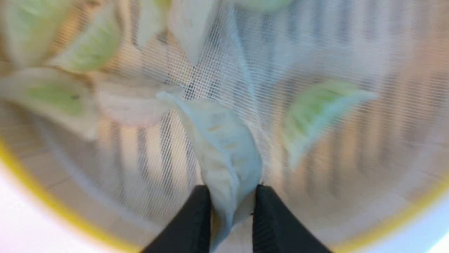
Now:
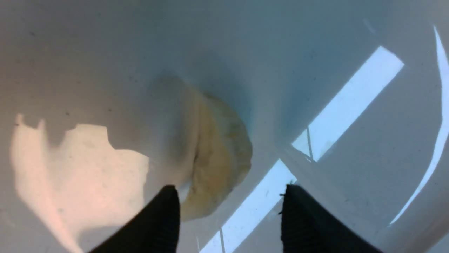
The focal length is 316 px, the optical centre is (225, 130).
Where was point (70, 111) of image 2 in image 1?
out of view
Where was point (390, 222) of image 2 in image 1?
out of view
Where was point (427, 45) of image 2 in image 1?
out of view
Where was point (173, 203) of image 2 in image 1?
on the gripper
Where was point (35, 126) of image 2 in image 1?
out of view
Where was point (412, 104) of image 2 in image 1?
out of view
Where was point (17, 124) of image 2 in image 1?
out of view
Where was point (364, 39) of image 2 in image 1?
out of view
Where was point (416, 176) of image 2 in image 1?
out of view
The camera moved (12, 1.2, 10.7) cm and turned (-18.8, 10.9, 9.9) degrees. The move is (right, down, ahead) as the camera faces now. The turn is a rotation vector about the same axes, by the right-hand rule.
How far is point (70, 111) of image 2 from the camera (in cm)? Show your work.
Same point in image 1: out of view, so can't triangulate
Depth: about 12.1 cm
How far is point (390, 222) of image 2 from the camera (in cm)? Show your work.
Same point in image 1: out of view, so can't triangulate
Depth: about 19.0 cm
